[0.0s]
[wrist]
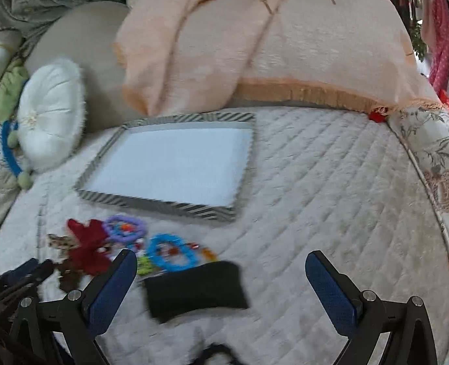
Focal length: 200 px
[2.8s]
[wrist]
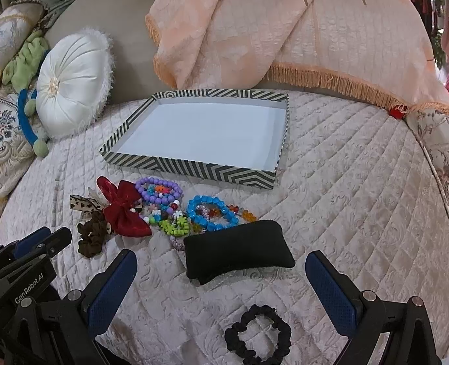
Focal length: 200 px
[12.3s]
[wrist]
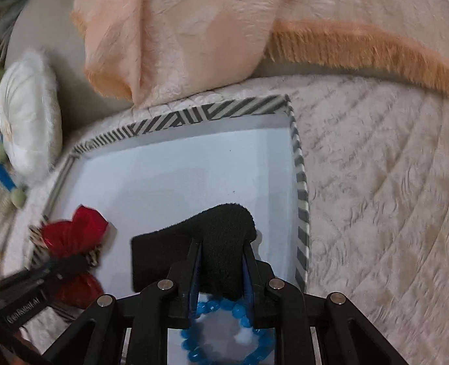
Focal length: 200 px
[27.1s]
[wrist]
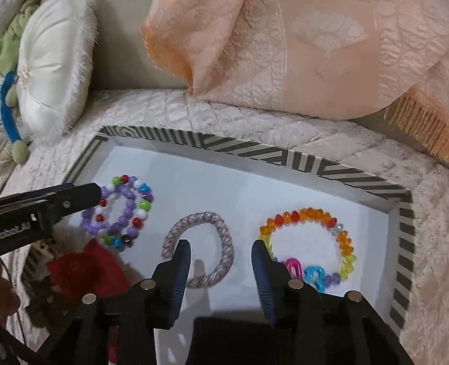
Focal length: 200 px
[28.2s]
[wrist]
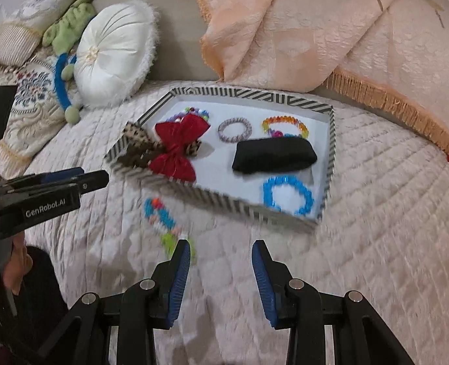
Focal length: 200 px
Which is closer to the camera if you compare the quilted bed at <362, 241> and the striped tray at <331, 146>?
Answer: the quilted bed
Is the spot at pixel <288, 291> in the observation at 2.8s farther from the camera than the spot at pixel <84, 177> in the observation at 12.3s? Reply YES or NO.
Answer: NO
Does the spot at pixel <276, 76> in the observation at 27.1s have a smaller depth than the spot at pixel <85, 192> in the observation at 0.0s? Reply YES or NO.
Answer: YES
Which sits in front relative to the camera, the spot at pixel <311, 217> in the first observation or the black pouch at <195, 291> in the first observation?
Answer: the black pouch at <195, 291> in the first observation
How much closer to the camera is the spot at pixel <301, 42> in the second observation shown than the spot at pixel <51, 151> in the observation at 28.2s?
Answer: 98 mm
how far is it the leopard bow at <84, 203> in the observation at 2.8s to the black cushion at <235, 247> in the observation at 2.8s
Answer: roughly 242 mm
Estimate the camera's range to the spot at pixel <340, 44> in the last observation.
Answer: roughly 256 mm
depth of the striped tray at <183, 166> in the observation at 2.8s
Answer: roughly 287 mm
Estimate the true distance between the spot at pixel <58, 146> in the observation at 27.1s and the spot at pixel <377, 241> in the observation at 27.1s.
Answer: roughly 513 mm
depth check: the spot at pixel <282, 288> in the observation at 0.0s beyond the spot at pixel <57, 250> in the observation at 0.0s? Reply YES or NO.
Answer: NO
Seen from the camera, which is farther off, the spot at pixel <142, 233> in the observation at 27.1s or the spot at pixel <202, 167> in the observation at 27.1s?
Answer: the spot at pixel <202, 167> in the observation at 27.1s
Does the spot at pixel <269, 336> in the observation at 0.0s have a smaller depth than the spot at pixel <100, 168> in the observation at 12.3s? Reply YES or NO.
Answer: YES
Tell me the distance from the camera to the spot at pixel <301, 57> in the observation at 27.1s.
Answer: roughly 164 mm
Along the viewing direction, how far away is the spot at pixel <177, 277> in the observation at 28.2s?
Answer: roughly 83 mm
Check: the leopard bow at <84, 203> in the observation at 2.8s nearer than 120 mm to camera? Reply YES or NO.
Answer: NO
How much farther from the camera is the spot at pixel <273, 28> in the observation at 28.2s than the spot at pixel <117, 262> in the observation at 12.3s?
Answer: 163 mm
